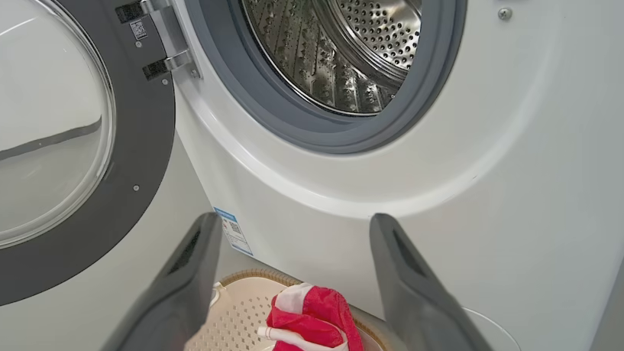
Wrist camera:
Q1. Looking at this photo, what's the depth of the drum at [344, 3] (metres)? Round it.
A1. 0.66 m

Q2. What's the z-distance of the spot at [486, 19] from the camera (metres)? Round it.
A2. 0.27 m

Q3. Need depth of the spot at [621, 107] from the camera. Report lengths in metres. Round it.
A3. 0.24 m

Q4. Which is further off, the spot at [300, 263] or the spot at [173, 21]?
A4. the spot at [300, 263]

Q5. What depth would a depth sensor at the camera report for the spot at [331, 184] (metres)? Round it.
A5. 0.49 m

Q6. how far away is the drum at [344, 3] from the spot at [173, 21]
Report lengths in metres. Round it.
A6. 0.32 m

Q7. How far from the camera would you say the spot at [283, 303] is (metres)? Round it.
A7. 0.45 m

Q8. Please report the distance between the lens and the spot at [14, 281]. Report lengths in metres. Round it.
A8. 0.47 m

